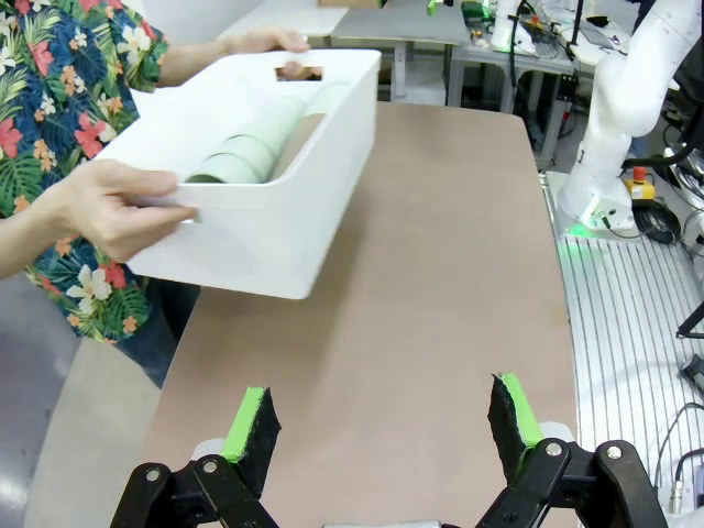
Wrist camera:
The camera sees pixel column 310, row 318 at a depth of 60 cm.
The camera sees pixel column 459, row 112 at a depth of 95 cm.
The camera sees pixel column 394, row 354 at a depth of 56 cm.
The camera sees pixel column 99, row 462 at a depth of 127 cm.
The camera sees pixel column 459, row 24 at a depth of 170 cm.
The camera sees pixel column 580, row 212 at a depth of 86 cm.
